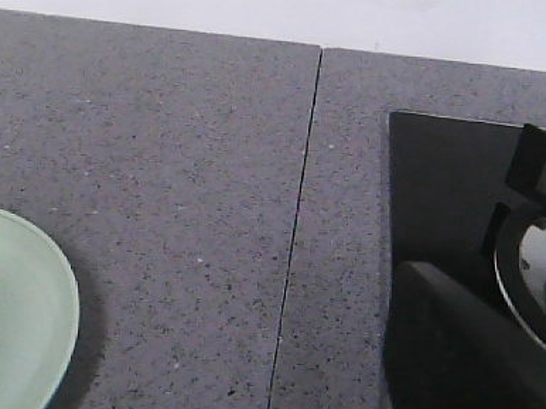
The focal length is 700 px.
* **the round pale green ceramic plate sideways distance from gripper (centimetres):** left: 8.5
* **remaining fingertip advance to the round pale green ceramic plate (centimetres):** 23.2
